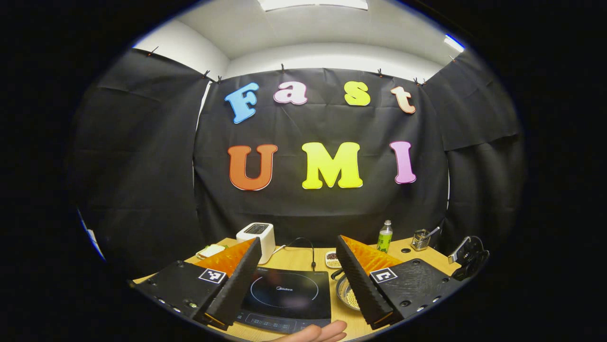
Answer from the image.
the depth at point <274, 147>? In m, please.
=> Approximately 0.832 meters.
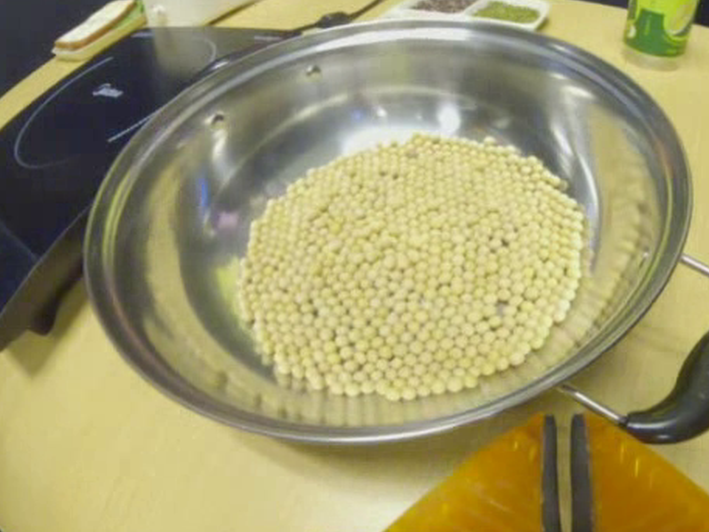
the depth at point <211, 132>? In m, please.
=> Approximately 0.266 meters.
